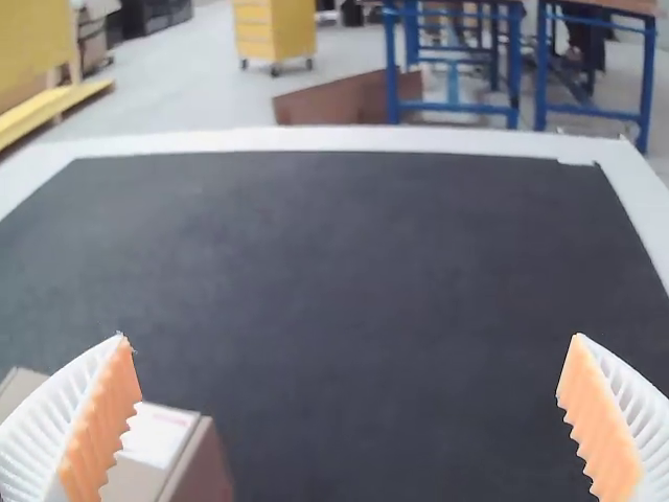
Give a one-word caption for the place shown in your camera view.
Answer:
Workshop
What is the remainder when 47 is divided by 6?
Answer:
The remainder is 5.
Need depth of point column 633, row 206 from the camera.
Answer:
0.76m.
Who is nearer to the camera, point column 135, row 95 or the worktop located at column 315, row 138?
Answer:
The worktop located at column 315, row 138.
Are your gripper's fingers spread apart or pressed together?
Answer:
They are spread wide apart.
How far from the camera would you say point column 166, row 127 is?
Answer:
3.58m.
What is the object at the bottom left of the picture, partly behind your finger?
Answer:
It is a cardboard box with a white label on it.
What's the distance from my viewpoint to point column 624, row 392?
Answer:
0.11m.
